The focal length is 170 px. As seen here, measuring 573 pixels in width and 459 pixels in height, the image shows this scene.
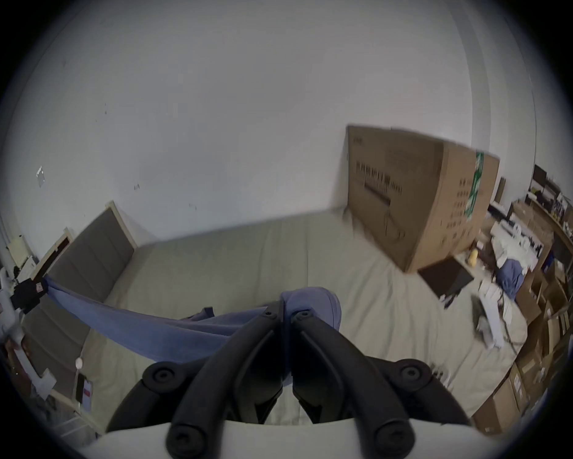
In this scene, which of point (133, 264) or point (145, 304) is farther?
point (133, 264)

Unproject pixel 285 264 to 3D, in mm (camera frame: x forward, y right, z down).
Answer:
(686, -2, 139)

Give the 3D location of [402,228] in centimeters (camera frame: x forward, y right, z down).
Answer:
(55.4, 42.9, -0.3)

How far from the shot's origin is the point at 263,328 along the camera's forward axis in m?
0.078

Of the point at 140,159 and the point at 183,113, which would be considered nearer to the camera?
the point at 183,113

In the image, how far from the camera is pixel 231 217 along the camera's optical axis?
0.990 meters

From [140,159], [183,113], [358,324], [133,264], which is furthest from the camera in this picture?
[133,264]

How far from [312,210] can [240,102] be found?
71.3 cm

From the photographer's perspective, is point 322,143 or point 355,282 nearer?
point 355,282

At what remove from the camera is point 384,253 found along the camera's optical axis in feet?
2.171

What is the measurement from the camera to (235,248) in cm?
81.2

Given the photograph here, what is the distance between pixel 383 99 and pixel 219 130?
90.0 centimetres

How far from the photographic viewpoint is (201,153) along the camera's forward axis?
77.0 cm

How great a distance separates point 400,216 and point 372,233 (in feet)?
0.781

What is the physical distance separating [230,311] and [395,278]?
594 millimetres

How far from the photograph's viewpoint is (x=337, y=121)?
2.534 ft

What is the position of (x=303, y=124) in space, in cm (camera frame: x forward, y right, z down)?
(76.8, 8.4, -52.0)

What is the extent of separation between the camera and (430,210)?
401 mm

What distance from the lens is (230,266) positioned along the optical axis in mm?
712

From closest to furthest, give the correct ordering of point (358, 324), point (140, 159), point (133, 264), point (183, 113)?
point (358, 324), point (183, 113), point (140, 159), point (133, 264)

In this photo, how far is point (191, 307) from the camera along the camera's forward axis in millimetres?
538

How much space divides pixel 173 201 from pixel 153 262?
36.9cm

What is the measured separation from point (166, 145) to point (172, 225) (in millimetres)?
496
